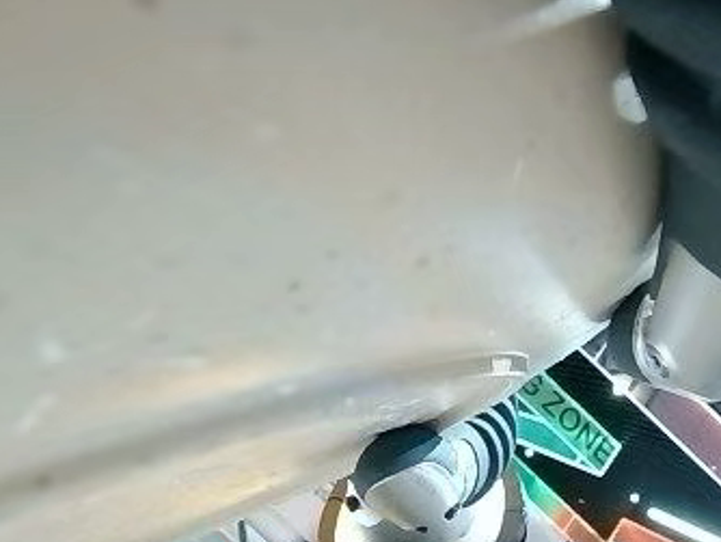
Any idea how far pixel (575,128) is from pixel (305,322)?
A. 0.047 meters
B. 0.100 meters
A.
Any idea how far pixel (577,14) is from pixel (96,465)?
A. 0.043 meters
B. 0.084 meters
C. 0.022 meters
B.
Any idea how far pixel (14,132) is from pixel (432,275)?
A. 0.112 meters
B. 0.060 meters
B.
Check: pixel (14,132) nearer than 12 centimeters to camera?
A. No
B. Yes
B.
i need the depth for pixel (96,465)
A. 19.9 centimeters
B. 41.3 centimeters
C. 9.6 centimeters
C.
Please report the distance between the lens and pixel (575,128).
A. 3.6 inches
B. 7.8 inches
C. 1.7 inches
A.
